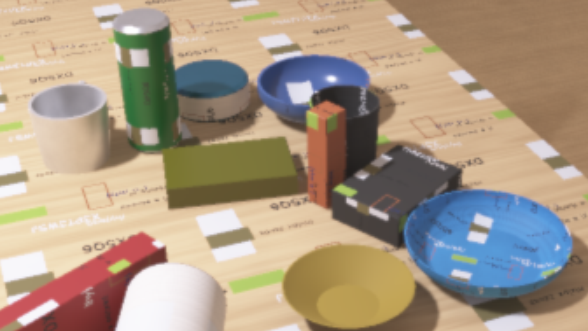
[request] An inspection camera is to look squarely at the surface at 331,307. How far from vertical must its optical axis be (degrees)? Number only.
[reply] 1
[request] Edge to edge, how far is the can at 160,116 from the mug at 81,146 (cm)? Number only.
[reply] 1.5
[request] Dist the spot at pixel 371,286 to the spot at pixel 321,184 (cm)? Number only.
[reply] 13.1
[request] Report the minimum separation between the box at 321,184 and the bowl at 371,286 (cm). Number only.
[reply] 8.8
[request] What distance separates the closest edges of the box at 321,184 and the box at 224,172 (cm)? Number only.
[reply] 1.3
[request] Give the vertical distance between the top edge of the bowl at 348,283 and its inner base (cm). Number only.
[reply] 2.1
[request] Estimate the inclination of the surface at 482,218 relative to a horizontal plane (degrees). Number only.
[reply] 35
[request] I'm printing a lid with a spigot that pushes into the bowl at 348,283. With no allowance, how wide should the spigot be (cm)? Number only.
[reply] 10.0
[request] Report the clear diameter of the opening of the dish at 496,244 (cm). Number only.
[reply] 13.3
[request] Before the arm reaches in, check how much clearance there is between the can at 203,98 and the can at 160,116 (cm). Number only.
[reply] 2.1
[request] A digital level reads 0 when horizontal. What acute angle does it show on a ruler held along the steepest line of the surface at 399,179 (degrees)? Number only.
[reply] 0
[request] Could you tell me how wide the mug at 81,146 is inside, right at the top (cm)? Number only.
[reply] 6.6
